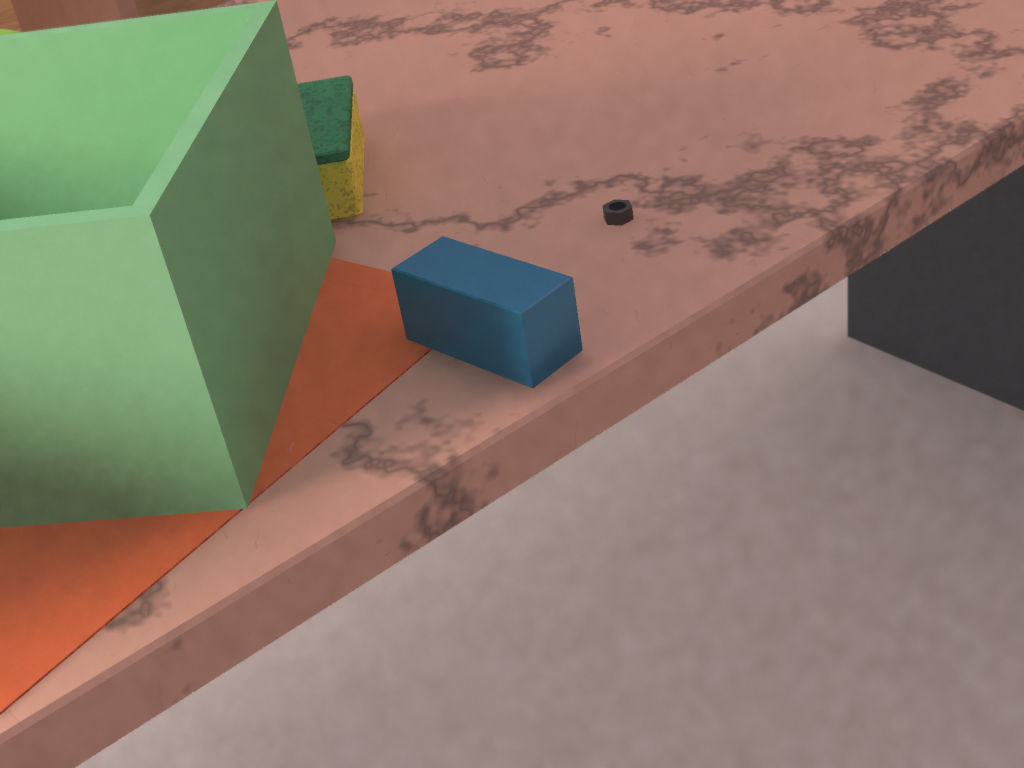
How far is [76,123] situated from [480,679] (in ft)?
2.772

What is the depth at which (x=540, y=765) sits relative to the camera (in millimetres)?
1227

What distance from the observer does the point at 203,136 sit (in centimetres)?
47.0

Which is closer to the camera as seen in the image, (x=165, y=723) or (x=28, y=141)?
(x=28, y=141)

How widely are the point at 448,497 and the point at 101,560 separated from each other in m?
0.125

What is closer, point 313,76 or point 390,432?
point 390,432

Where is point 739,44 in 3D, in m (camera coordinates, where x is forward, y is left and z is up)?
(0.782, -0.134, 0.200)

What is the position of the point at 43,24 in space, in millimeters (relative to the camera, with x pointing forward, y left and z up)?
(2536, 894, 686)

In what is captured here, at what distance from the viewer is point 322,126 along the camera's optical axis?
670mm

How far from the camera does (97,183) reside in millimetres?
625

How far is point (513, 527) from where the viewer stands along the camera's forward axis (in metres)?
1.509

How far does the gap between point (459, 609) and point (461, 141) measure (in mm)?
782

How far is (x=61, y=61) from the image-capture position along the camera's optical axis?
23.29 inches

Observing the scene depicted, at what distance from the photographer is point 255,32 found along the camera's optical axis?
547 mm

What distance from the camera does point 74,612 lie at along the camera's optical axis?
449 millimetres

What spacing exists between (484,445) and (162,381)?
0.120 metres
